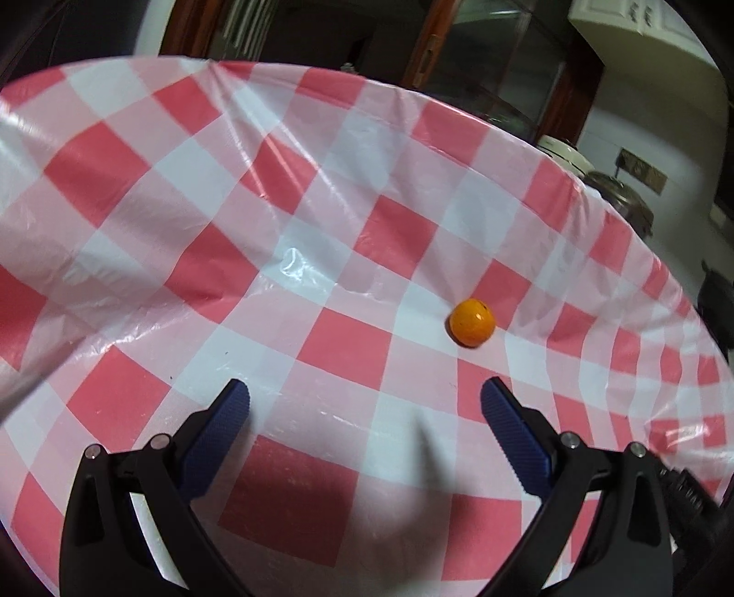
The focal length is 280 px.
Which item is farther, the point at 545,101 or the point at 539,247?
the point at 545,101

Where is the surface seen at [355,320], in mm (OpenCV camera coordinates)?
(-7, 14, 215)

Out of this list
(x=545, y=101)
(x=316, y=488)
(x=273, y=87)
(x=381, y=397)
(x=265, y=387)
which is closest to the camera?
(x=316, y=488)

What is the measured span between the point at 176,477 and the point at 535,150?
0.307 metres

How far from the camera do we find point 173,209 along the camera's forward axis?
140 millimetres

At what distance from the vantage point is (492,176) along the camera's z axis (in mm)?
207

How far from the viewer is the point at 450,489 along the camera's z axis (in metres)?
0.130

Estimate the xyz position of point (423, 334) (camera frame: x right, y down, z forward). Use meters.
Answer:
(0.048, 0.026, 0.227)

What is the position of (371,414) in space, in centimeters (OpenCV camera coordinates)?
(0.4, 6.7, 15.8)

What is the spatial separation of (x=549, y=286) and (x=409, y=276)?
0.146 meters

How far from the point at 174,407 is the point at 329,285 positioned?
0.488 feet

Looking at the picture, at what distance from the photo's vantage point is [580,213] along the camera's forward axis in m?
0.203

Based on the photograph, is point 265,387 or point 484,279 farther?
point 484,279

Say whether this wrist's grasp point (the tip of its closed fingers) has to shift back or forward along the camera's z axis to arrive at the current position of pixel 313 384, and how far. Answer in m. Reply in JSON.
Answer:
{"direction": "forward", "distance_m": 0.031}

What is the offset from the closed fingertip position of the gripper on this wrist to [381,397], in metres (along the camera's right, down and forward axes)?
(0.011, 0.025, 0.039)

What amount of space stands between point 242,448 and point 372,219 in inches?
7.68

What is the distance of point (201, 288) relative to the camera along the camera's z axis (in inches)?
6.68

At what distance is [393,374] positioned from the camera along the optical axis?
0.187 metres

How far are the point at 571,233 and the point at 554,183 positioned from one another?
0.052m

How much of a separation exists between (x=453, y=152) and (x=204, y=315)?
0.230 m

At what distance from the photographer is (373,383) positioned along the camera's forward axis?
17.6 centimetres

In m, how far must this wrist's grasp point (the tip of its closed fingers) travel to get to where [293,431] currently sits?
0.051

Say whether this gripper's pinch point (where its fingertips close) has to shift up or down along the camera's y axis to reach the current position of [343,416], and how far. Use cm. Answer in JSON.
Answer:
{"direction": "down", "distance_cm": 3.1}

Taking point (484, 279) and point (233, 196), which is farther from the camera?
point (484, 279)

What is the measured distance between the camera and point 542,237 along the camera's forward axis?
221 millimetres

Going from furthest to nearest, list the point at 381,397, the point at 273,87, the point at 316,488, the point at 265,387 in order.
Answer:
the point at 273,87 → the point at 381,397 → the point at 265,387 → the point at 316,488

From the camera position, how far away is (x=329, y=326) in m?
0.202
